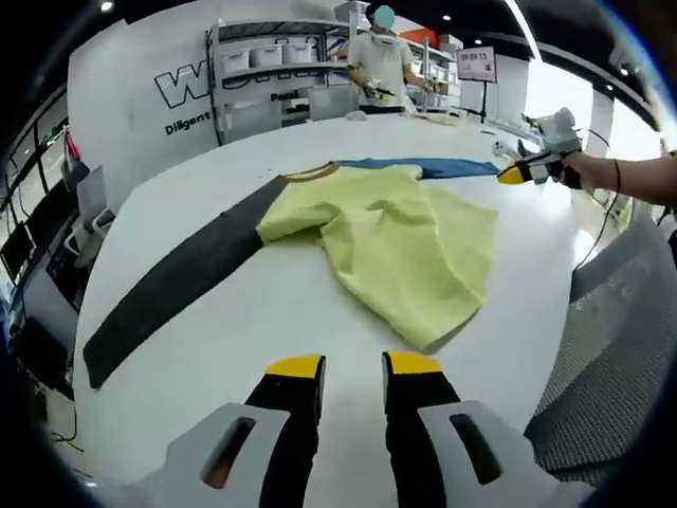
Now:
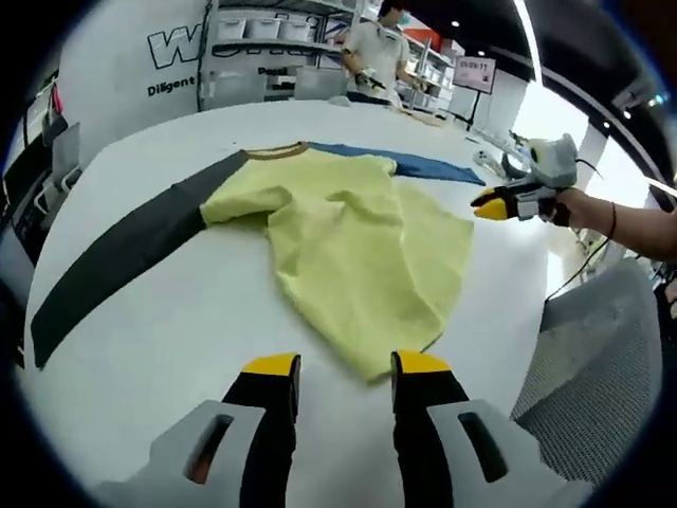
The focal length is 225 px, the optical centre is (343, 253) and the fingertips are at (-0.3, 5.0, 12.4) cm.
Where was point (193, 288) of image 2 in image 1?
[261, 296]
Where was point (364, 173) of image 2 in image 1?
[394, 181]
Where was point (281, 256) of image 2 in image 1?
[338, 260]
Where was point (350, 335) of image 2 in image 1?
[404, 316]
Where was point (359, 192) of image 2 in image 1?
[393, 199]
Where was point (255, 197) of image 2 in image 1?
[305, 214]
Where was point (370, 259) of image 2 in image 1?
[412, 253]
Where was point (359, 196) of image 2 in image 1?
[393, 203]
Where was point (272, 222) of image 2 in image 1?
[325, 232]
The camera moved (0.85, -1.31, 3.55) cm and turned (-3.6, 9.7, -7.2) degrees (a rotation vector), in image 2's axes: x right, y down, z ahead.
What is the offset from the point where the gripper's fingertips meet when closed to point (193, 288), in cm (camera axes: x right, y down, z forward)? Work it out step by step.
Match in image 1: (261, 296)
Lens distortion: too large to triangulate
Depth by eye ≈ 15.4 cm
Right of the camera ≈ -12.5 cm
Down from the camera ≈ 2.9 cm
Offset = (right, down, depth) - fingertips = (-12.5, 2.9, 15.4) - (-0.3, 5.0, 12.4) = (-12.2, -2.1, 3.0) cm
Would closing now pinch that exact spot? no
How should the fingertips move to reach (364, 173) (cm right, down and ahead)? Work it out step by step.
Match in image 1: (394, 181)
Lens distortion: small
Without the rotation = (394, 181) rotated by (3.6, -9.7, 7.2) degrees = (365, 172)
Shift in x = 365 - 364 = 1 px, too small to triangulate
Depth by eye ≈ 31.2 cm
Right of the camera ≈ 3.0 cm
Down from the camera ≈ -11.7 cm
Offset = (right, down, depth) - fingertips = (3.0, -11.7, 31.2) - (-0.3, 5.0, 12.4) = (3.3, -16.7, 18.8) cm
Would closing now pinch that exact spot? no
